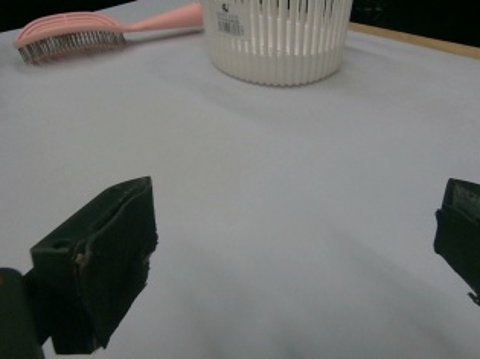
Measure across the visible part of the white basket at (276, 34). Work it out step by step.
Actual size: about 13.3 cm
Opposite edges: (208, 39), (343, 39)
Apparent size = 343 - 208 = 135 px
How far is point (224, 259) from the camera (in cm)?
17.5
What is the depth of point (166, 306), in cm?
15.6
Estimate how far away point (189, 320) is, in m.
0.15
